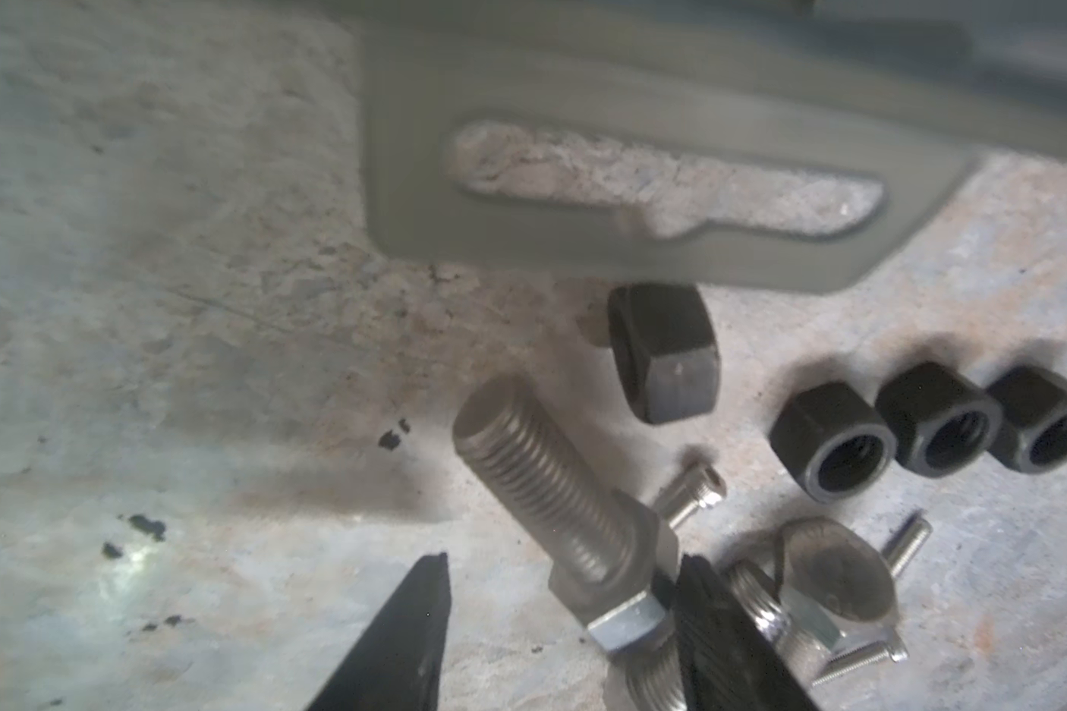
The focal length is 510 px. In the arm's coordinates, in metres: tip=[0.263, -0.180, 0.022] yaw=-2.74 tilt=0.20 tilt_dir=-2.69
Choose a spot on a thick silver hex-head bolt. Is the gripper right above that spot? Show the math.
Thick silver hex-head bolt: pixel (611, 545)
Going straight down, the gripper lands at: (562, 576)
Offset right in the picture ≈ 0.008 m
Offset up in the picture ≈ 0.009 m
Picture right, in the arm's axes = (cos(yaw), sin(yaw)) = (cos(-2.74), sin(-2.74)) = (-0.920, -0.391)
Picture up, in the arm's axes = (-sin(yaw), cos(yaw)) = (0.391, -0.920)
Move = offset right · picture right + offset up · picture up = 0.008 · (-0.920, -0.391) + 0.009 · (0.391, -0.920) = (-0.004, -0.011) m
Goal = tip + move = (0.263, -0.180) + (-0.004, -0.011) = (0.259, -0.191) m
Length of the move = √((-0.004)² + (-0.011)²) = 0.012 m
Lined up (within 0.02 m)? 0.012 < 0.02, so yes
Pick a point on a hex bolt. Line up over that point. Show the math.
Hex bolt: pixel (515, 446)
Going straight down, the gripper lands at: (562, 576)
Offset right in the picture ≈ -0.007 m
Offset up in the picture ≈ 0.029 m
Picture right, in the arm's axes = (cos(yaw), sin(yaw)) = (cos(-2.74), sin(-2.74)) = (-0.920, -0.391)
Picture up, in the arm's axes = (-sin(yaw), cos(yaw)) = (0.391, -0.920)
Move = offset right · picture right + offset up · picture up = -0.007 · (-0.920, -0.391) + 0.029 · (0.391, -0.920) = (0.018, -0.024) m
Goal = tip + move = (0.263, -0.180) + (0.018, -0.024) = (0.281, -0.204) m
Length of the move = √(0.018² + (-0.024)²) = 0.030 m
Lined up to begin with (within 0.02 m)? 0.030 ≥ 0.02, so no
